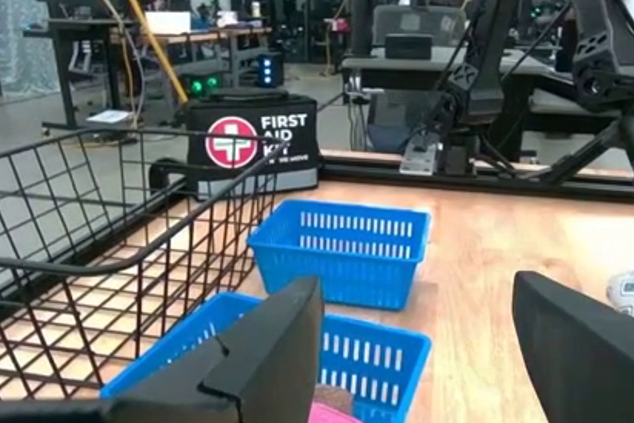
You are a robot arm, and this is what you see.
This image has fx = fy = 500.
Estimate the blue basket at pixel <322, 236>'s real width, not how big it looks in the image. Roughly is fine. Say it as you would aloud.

six inches

